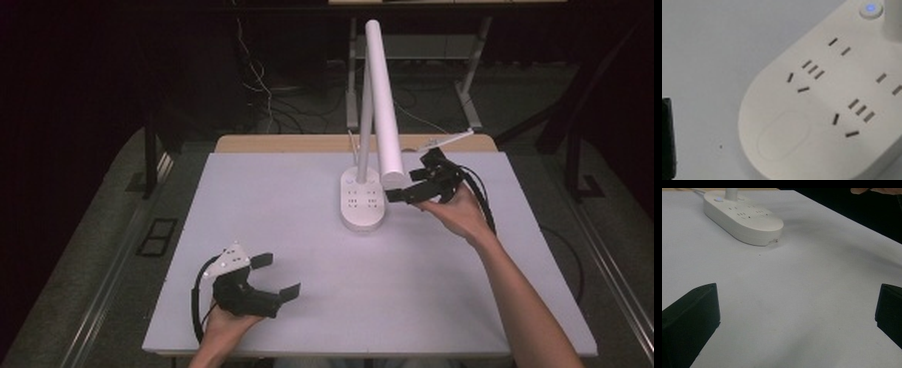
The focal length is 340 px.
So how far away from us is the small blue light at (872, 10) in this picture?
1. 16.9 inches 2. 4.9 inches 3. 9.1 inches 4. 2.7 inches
3
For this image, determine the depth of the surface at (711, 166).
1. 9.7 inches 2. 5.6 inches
1
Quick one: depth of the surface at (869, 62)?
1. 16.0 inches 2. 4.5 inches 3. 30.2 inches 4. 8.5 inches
4
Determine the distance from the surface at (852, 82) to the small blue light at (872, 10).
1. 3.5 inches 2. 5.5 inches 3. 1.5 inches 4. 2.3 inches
4
